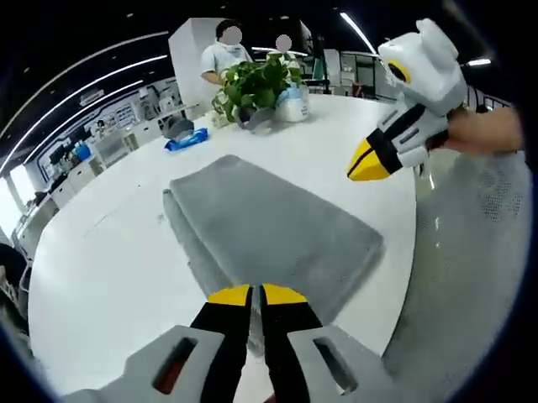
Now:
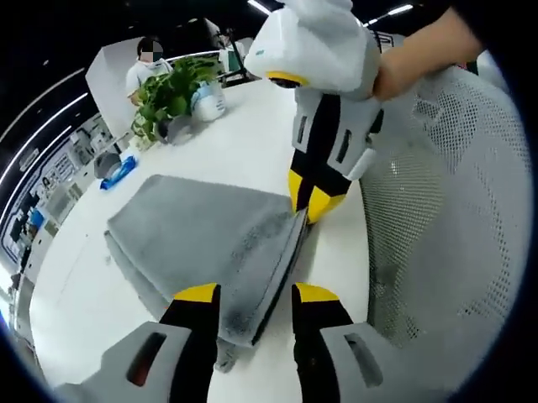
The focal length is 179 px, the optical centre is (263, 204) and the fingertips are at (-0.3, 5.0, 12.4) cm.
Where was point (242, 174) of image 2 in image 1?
[319, 184]
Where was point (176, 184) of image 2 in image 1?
[254, 172]
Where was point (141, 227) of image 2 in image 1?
[209, 200]
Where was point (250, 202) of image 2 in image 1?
[328, 216]
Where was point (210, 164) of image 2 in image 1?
[290, 165]
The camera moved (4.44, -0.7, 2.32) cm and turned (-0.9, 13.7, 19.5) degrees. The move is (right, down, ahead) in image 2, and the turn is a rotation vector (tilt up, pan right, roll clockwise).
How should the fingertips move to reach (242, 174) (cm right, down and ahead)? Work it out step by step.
In image 1: (319, 184)
Lens distortion: too large to triangulate
Depth ~ 28.6 cm
Right of the camera = (x - centre x) * depth / focal length = (242 - 263) * 28.6 / 179 = -3.4 cm
Down from the camera = (y - centre y) * depth / focal length = (174 - 204) * 28.6 / 179 = -4.8 cm
From the fingertips = (right, down, depth) - fingertips = (-3.4, -4.8, 28.6) - (-0.3, 5.0, 12.4) = (-3.1, -9.8, 16.2) cm
Would closing now pinch that exact spot? no
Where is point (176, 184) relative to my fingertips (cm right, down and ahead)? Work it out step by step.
In image 1: (254, 172)
Lens distortion: too large to triangulate
Depth ~ 28.6 cm
Right of the camera ~ -15.2 cm
Down from the camera ~ -3.5 cm
From the fingertips = (right, down, depth) - fingertips = (-15.2, -3.5, 28.6) - (-0.3, 5.0, 12.4) = (-14.9, -8.5, 16.2) cm
Would closing now pinch that exact spot? no
